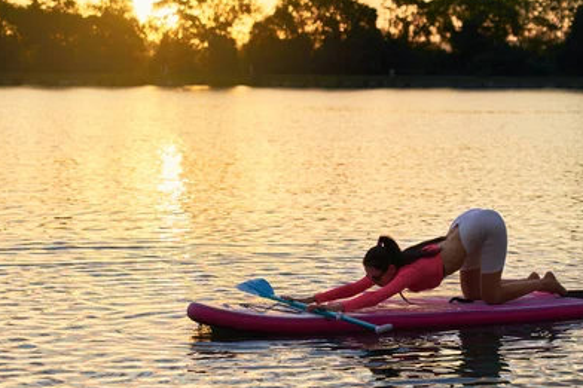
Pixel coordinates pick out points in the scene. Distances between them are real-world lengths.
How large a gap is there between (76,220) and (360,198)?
711 cm

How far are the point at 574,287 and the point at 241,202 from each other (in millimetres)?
10720

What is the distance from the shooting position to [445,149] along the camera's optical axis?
41964mm

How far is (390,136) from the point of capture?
50605mm

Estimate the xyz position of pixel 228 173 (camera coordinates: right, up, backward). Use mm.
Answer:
(-1798, 591, -31535)

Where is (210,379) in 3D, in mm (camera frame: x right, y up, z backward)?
(-746, -1711, -10124)

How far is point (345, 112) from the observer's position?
76000mm

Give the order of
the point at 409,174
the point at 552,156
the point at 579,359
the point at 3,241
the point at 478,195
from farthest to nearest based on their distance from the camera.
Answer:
the point at 552,156, the point at 409,174, the point at 478,195, the point at 3,241, the point at 579,359

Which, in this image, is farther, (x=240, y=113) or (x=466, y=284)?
(x=240, y=113)

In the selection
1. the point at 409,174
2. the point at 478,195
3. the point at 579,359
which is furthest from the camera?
the point at 409,174

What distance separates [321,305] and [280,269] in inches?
155

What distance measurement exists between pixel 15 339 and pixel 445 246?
4.69 meters

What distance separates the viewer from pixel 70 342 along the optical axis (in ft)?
37.4

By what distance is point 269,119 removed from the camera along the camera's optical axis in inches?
2531

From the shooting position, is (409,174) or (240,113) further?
(240,113)

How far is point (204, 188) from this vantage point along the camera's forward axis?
2737 centimetres

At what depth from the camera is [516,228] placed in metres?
20.3

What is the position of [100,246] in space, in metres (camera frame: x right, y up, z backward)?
(-3.02, -0.83, -17.57)

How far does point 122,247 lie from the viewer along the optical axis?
1748cm

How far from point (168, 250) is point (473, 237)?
21.9ft

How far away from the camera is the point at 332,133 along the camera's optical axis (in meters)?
52.3

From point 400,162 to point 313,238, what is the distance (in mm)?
17253

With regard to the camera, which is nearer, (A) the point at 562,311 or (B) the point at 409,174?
(A) the point at 562,311
